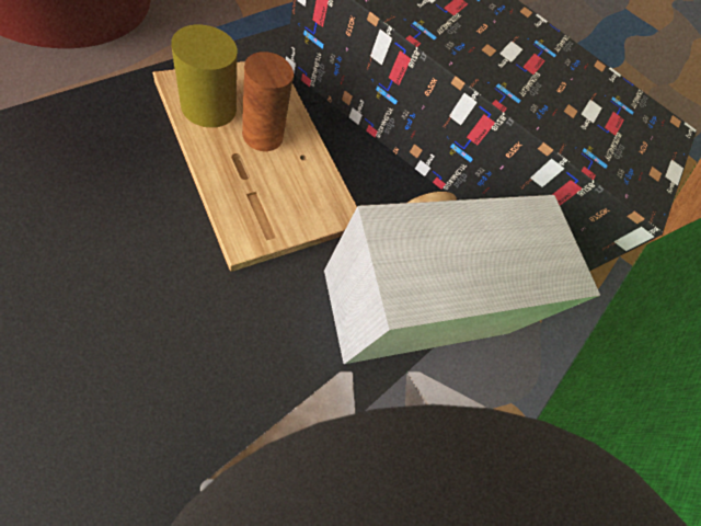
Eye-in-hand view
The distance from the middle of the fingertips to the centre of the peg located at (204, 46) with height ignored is 197 mm.
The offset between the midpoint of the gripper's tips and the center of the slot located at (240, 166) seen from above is 150 mm.
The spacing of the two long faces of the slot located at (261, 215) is 7 mm.
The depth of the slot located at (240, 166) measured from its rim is 6 mm.
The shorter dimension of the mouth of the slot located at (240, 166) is 6 mm.
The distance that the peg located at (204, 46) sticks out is 44 mm.
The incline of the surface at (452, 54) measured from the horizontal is 0°.
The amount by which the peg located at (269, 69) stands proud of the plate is 51 mm.
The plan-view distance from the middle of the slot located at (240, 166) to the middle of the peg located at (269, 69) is 29 mm.
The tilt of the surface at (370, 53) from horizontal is 90°.
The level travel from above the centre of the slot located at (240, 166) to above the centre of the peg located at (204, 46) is 48 mm.
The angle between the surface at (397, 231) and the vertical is 90°.
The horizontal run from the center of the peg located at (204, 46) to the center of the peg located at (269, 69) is 38 mm.
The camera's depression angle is 62°.
